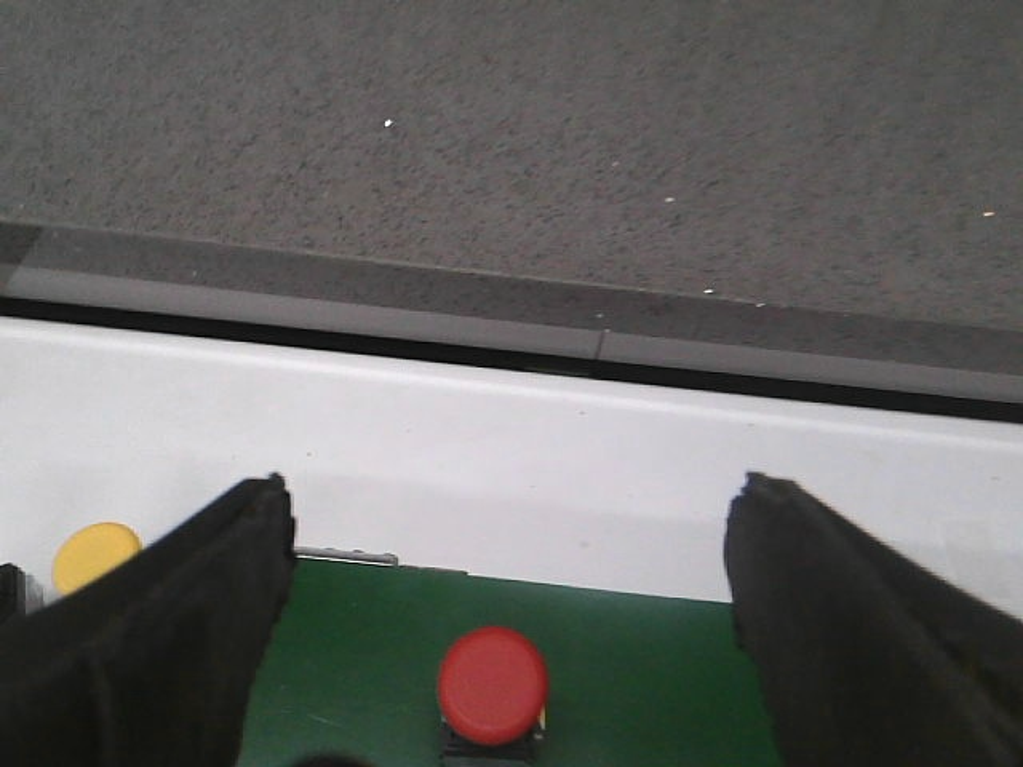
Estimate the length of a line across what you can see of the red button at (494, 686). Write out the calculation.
Physical span ≈ 3.8 cm
Edges: (438, 686), (547, 686)
Apparent span = 547 − 438 = 109 px
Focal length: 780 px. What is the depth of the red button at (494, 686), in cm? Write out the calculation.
Depth = focal length × physical span ÷ apparent span = 780 × 3.8 ÷ 109 = 27.2 cm
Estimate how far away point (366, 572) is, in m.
0.363
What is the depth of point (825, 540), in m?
0.090
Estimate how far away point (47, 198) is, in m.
0.465
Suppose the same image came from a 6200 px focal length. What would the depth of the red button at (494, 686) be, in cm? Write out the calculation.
Depth = focal length × physical span ÷ apparent span = 6200 × 3.8 ÷ 109 = 216.1 cm
